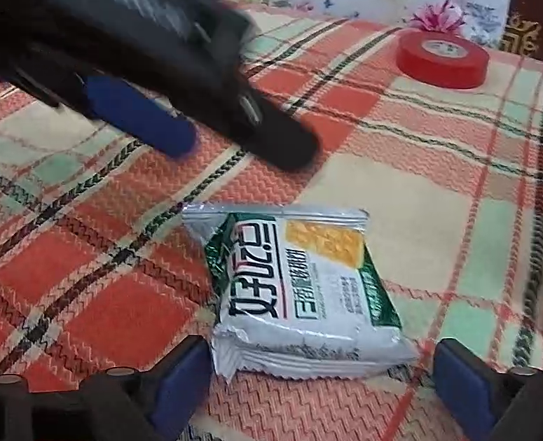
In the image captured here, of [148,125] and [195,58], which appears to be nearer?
[195,58]

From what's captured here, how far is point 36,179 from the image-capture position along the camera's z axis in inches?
9.33

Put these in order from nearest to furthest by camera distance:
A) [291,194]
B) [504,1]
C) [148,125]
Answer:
[148,125] → [291,194] → [504,1]

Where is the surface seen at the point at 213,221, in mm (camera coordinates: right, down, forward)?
(-19, 0, 173)

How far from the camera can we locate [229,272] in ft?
0.490

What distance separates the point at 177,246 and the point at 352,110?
15.8cm

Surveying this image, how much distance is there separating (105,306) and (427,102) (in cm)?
24.6

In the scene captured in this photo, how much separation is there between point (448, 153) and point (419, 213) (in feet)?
0.206

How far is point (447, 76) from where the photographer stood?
34.7cm

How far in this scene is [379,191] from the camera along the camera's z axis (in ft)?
0.793

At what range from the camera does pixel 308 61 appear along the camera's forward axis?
1.206 ft

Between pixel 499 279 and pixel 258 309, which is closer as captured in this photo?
pixel 258 309

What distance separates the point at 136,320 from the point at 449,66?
281mm

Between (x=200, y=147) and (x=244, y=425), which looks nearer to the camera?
(x=244, y=425)

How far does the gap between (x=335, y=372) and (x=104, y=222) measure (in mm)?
120

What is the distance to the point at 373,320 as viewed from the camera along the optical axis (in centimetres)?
13.4

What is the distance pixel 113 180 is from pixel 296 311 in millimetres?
139

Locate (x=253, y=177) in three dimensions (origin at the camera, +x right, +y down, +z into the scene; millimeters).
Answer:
(-9, -20, 245)

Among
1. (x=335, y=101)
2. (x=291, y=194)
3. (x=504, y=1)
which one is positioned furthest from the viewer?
(x=504, y=1)

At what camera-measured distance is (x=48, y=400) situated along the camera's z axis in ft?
0.274

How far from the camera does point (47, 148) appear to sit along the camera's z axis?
26.3 centimetres

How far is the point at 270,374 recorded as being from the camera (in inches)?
5.77

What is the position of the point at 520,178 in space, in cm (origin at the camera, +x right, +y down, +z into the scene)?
(13.4, -2.3, 25.8)
